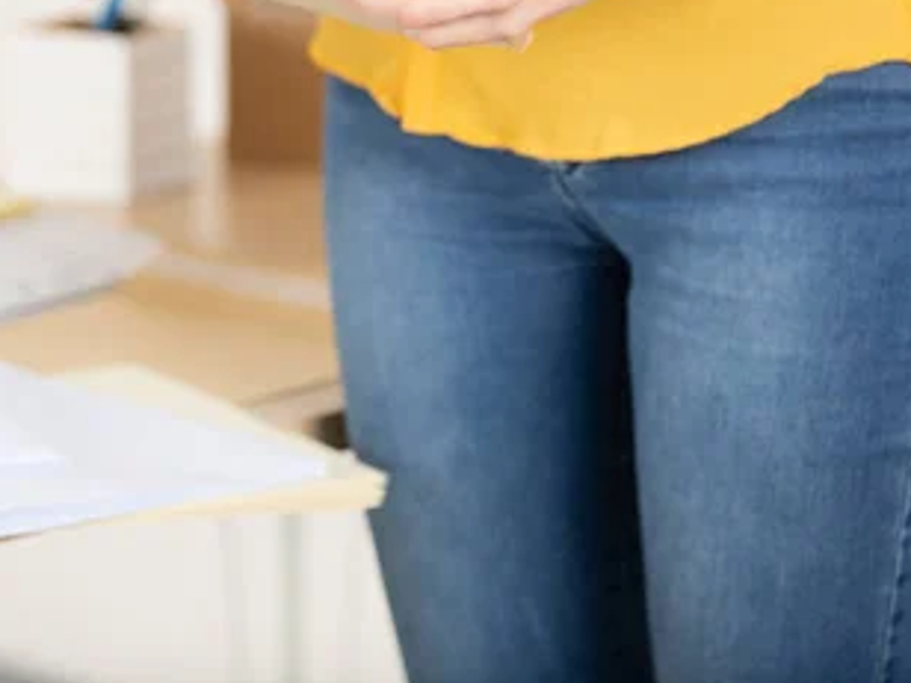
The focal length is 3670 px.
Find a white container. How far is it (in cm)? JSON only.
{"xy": [96, 113], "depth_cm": 216.3}
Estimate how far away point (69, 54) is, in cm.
219.2
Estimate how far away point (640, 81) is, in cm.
155.6
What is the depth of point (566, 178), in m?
1.582
